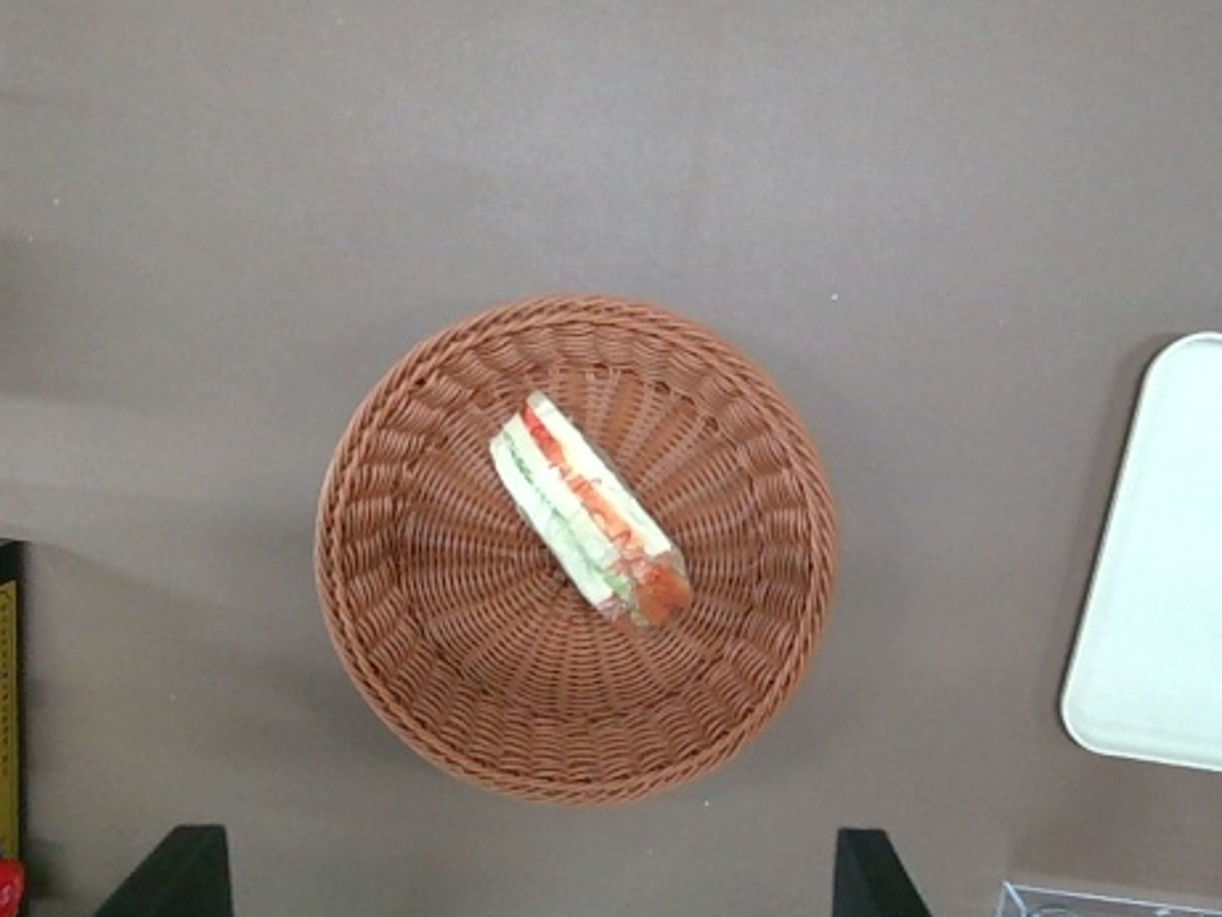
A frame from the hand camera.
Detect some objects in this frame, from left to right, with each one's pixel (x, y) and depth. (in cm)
1. brown wicker basket: [457, 626], 62.8 cm
2. wrapped sandwich: [611, 549], 50.5 cm

